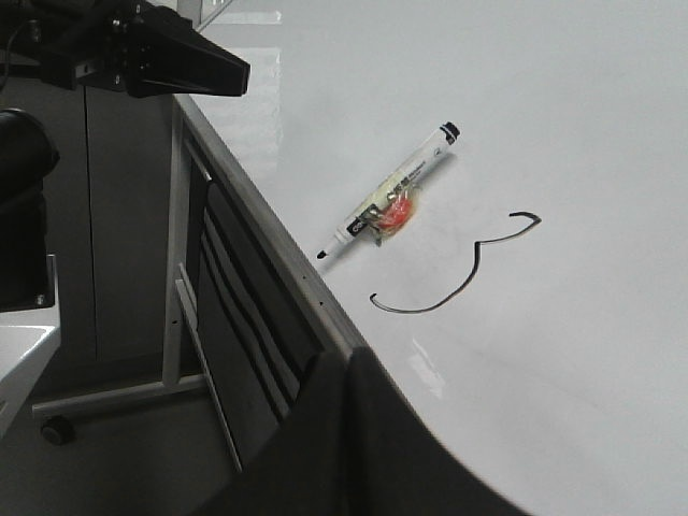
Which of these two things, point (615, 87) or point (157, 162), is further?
point (157, 162)

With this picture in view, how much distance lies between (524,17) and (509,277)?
236 millimetres

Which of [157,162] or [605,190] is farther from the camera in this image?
[157,162]

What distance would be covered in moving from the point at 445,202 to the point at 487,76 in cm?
11.9

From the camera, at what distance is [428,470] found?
0.228 feet

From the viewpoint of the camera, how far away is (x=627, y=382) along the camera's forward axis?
261 mm

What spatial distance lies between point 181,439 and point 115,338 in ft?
0.95

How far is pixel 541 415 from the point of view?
273 millimetres

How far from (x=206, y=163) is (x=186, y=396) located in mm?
907

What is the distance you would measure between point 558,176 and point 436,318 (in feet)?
0.39

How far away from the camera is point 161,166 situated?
1036mm

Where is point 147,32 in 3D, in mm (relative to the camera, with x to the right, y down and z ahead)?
(-122, -130, 323)

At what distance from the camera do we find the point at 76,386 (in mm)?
1284

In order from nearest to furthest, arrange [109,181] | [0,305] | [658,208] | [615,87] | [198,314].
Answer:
[658,208], [615,87], [0,305], [198,314], [109,181]

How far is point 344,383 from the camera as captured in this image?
0.313 feet

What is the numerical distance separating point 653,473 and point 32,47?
41.7 cm

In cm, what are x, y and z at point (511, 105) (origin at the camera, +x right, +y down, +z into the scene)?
(12.0, -10.4, 39.1)

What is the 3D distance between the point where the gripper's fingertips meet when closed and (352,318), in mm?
251

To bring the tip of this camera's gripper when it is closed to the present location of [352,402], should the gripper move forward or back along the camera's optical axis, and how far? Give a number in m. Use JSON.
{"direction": "back", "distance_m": 0.026}

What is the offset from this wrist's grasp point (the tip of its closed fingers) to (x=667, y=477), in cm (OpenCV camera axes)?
(14.0, 7.0, 11.6)

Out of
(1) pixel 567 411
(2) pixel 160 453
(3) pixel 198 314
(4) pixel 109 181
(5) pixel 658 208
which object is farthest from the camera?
(2) pixel 160 453

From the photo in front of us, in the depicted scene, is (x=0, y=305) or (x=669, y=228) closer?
(x=669, y=228)

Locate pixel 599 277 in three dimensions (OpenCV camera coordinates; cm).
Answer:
(13.9, 1.7, 29.3)

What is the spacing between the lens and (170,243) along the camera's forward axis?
107.7cm

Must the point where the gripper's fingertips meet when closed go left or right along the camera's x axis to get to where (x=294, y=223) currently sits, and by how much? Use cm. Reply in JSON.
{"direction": "left", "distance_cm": 4.8}

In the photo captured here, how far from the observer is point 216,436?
4.247 ft

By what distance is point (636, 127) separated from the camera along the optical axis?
12.86 inches
